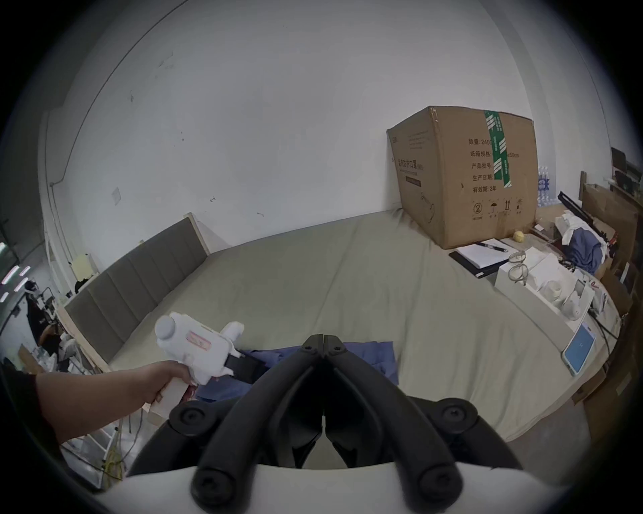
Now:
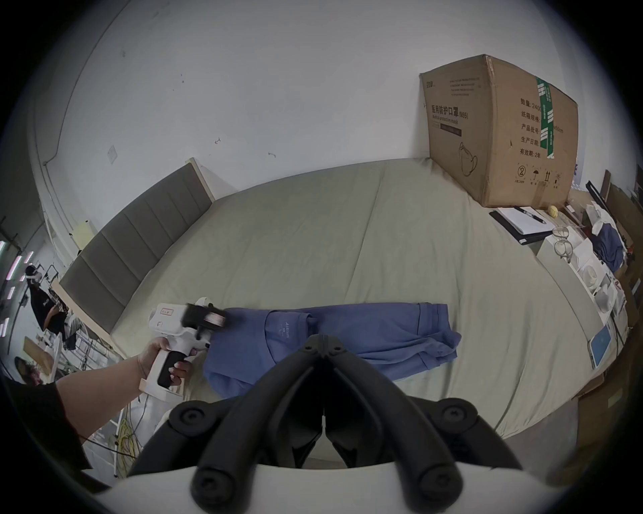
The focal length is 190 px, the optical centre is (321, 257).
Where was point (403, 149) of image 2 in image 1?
[376, 203]
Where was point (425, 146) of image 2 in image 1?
[396, 198]
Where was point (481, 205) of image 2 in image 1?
[442, 248]
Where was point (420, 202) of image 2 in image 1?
[383, 254]
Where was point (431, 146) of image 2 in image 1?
[401, 197]
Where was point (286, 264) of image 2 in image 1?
[266, 313]
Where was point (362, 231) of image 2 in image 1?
[329, 284]
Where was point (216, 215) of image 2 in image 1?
[210, 267]
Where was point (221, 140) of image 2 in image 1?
[216, 198]
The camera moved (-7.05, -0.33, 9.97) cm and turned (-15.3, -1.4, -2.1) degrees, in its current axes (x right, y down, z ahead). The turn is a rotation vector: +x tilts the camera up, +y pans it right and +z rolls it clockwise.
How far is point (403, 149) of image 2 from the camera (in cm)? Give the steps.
In image 1: (376, 203)
Lens distortion: too large to triangulate
Depth by eye ≈ 90.1 cm
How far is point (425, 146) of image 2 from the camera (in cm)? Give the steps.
In image 1: (396, 198)
Lens distortion: too large to triangulate
Depth by eye ≈ 85.9 cm
